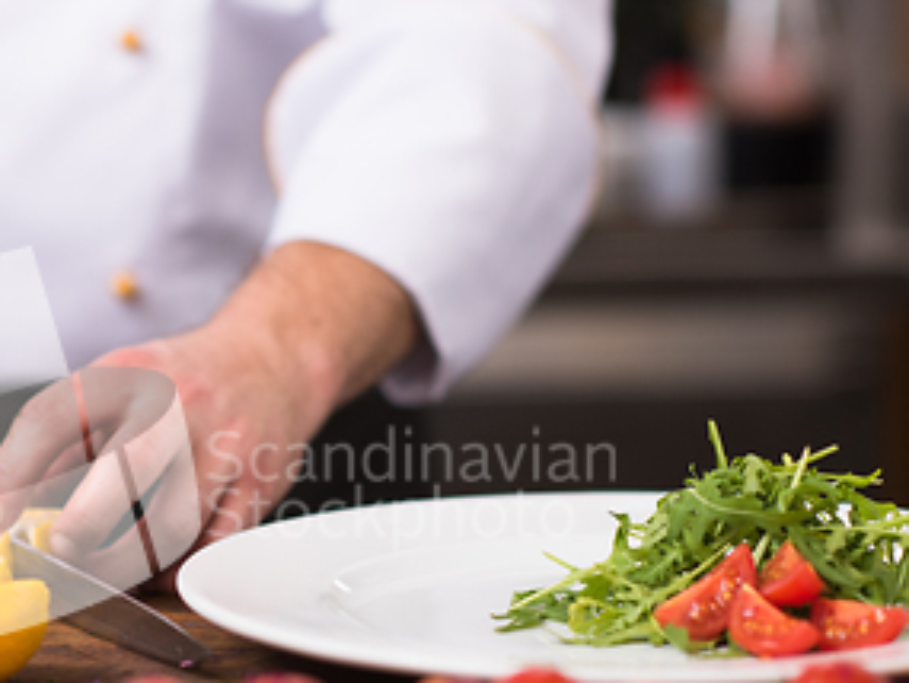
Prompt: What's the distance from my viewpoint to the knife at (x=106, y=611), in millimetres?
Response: Close to 826 mm.

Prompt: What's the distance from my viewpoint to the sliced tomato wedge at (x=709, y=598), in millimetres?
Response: Close to 786 mm.

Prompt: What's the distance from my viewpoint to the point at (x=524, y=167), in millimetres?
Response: Close to 1059 mm.

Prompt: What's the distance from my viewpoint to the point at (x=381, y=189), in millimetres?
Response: Close to 1022 mm.

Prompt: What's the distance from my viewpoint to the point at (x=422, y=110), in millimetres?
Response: Close to 1043 mm.

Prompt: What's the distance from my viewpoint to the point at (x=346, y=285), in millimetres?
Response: Close to 1007 mm.

